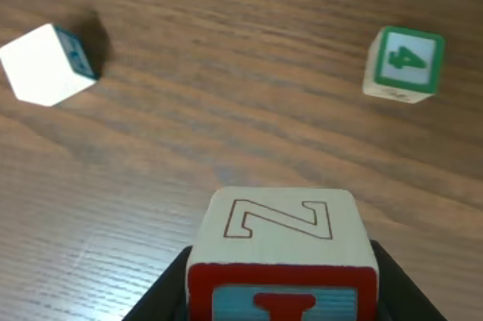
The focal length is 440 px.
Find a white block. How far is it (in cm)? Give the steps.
Position in the image: (45, 64)
Opposite edges: (11, 83), (81, 48)
Span in pixels = √((81 − 11)² + (83 − 48)²) = 78 px
Real span ≈ 3.8 cm
Depth = focal length × real span ÷ span in pixels = 440 × 3.8 ÷ 78 = 21.4 cm
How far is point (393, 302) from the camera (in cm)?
6.7
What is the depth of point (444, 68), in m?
0.236
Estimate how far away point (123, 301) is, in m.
0.231
